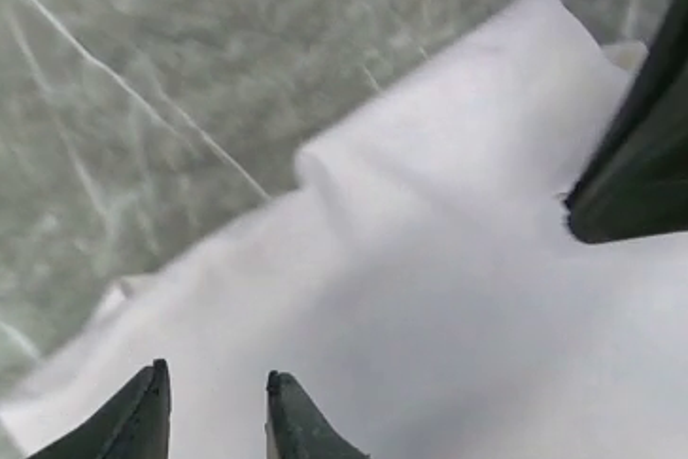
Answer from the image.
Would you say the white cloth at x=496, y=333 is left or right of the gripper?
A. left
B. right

B

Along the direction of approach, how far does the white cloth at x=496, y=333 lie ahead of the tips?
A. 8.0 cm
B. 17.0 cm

A

